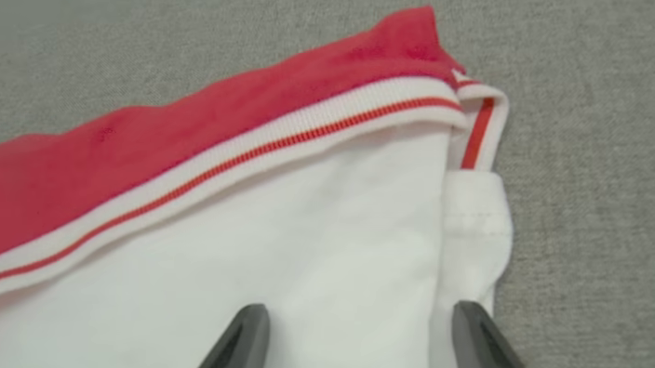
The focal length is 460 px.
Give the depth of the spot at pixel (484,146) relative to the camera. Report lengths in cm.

~12.3 cm.

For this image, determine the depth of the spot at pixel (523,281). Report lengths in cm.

~10.1 cm.

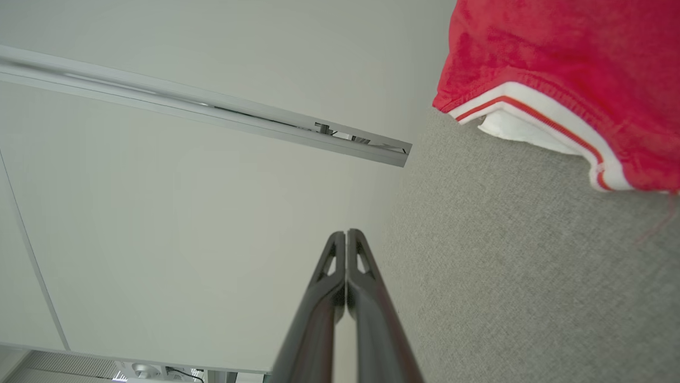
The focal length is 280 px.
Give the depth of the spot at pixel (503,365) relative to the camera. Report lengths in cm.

~15.1 cm.

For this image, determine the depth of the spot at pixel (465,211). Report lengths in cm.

~21.7 cm.

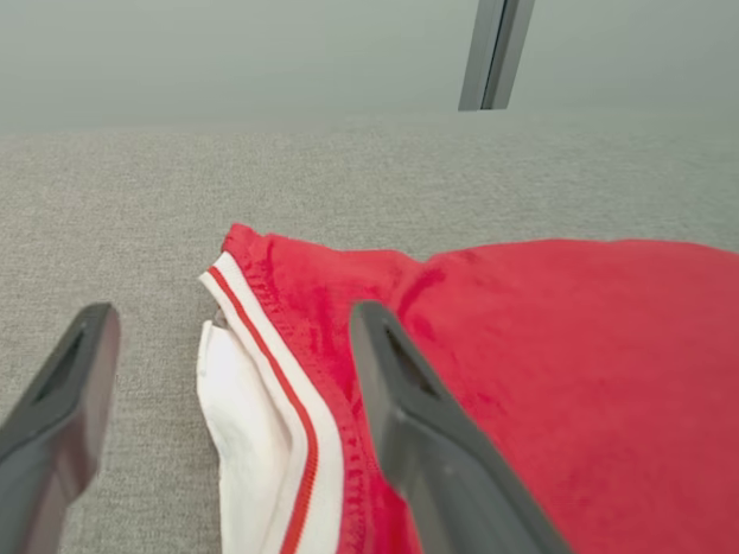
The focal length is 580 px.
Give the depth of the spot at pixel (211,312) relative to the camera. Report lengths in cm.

~23.0 cm.

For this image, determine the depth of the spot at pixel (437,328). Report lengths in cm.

~19.9 cm.

